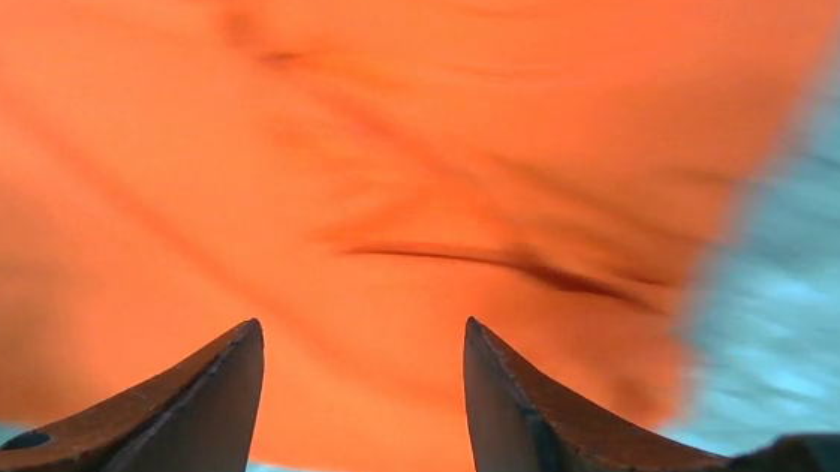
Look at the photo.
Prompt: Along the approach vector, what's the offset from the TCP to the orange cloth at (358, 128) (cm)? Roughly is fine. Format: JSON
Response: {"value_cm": 12}

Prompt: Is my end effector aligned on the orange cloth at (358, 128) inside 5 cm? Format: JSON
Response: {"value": true}

